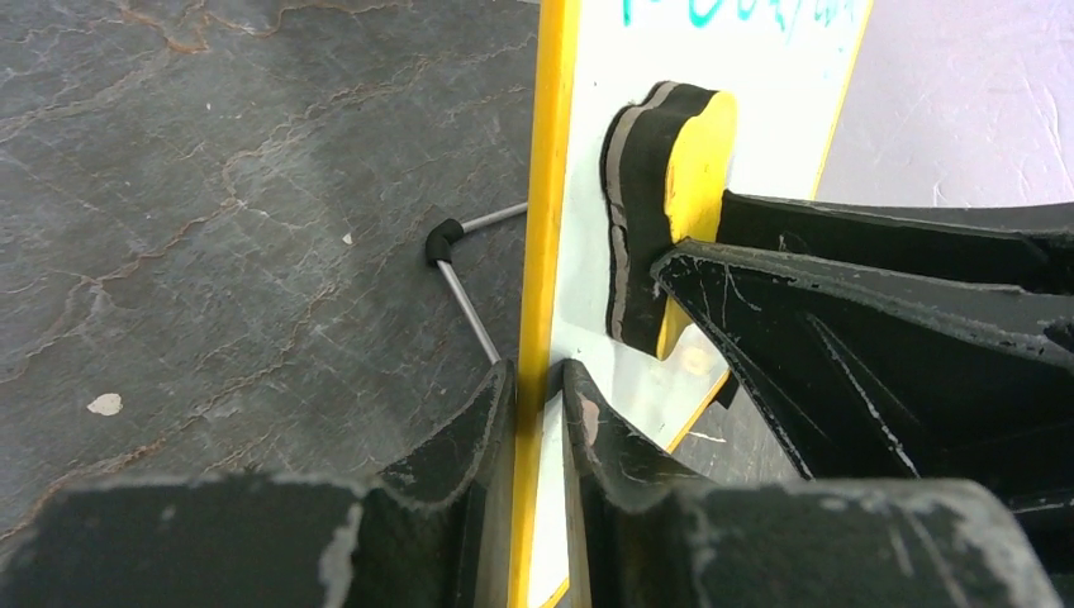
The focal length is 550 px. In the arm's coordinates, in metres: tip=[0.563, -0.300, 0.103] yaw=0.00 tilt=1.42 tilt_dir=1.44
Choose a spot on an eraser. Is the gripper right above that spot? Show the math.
Eraser: pixel (671, 190)
Spot straight below the gripper: (387, 436)
Error right in the picture ~ -0.007 m (measured parallel to the ground, though from here the point appears right of the landing spot)
Error up in the picture ~ 0.027 m
Picture right, in the arm's axes = (cos(yaw), sin(yaw)) = (cos(0.00), sin(0.00)) = (1.000, 0.000)
Picture up, in the arm's axes = (-sin(yaw), cos(yaw)) = (0.000, 1.000)
Move = error right * picture right + error up * picture up = -0.007 * (1.000, 0.000) + 0.027 * (0.000, 1.000) = (-0.007, 0.027) m
Goal = tip + move = (0.563, -0.300) + (-0.007, 0.027) = (0.556, -0.273) m
Length of the move = sqrt((-0.007)**2 + 0.027**2) = 0.028 m
Lined up (within 0.02 m)? 0.028 >= 0.02, so no
